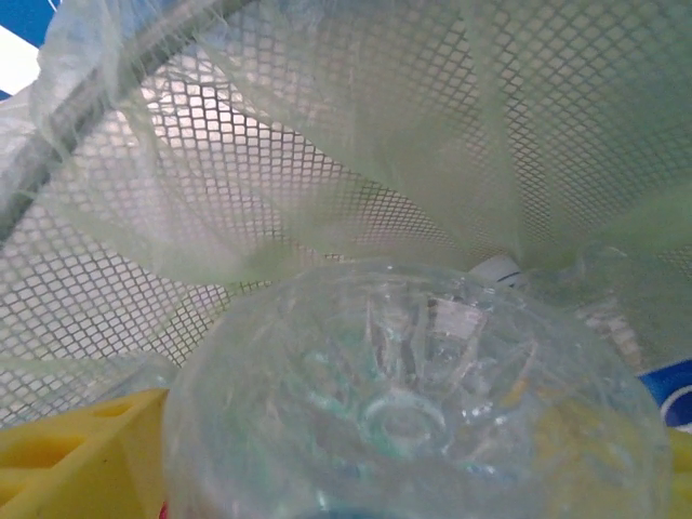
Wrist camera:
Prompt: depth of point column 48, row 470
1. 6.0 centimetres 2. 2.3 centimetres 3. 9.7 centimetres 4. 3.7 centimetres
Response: 1.

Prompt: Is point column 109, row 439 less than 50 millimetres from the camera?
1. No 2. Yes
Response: 1.

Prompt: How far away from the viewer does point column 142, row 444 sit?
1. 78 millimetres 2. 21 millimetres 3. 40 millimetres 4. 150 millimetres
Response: 1.

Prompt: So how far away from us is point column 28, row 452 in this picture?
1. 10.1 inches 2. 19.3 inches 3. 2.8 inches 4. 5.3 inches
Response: 3.

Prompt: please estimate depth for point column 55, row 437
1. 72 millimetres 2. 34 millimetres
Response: 1.

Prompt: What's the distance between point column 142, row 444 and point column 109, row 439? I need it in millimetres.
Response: 11 millimetres

